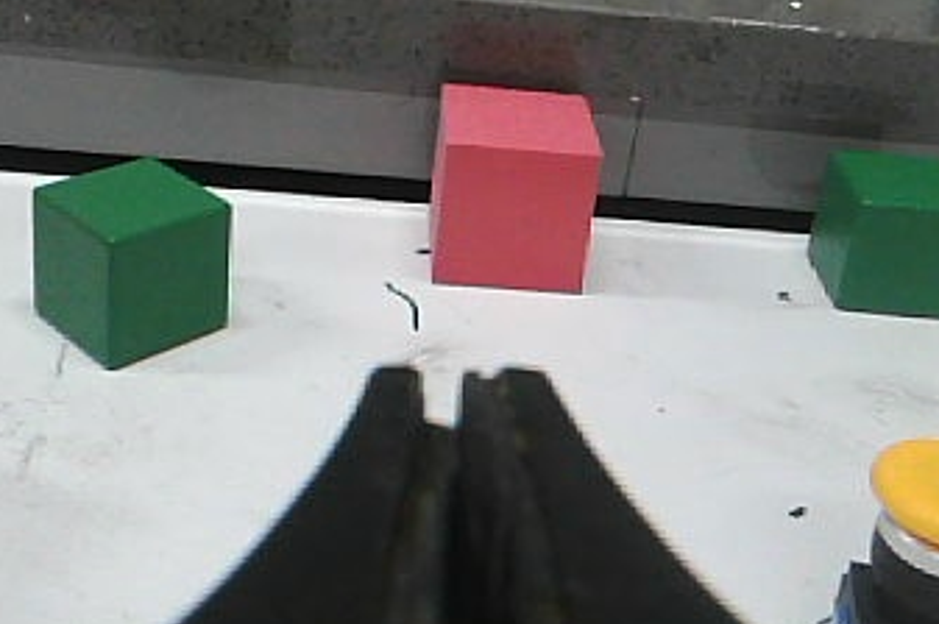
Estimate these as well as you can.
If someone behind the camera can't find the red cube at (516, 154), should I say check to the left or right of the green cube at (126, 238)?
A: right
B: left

A

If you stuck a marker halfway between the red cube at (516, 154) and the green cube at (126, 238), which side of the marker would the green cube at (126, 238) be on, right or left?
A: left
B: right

A

